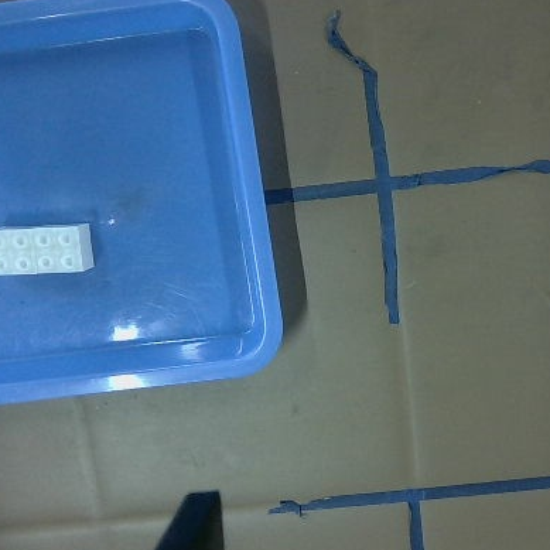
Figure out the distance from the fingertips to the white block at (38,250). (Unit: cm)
Around 38.9 cm, I'd say.
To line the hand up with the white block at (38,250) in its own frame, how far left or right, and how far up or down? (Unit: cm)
The gripper should go 24.3 cm left and 3.5 cm up.
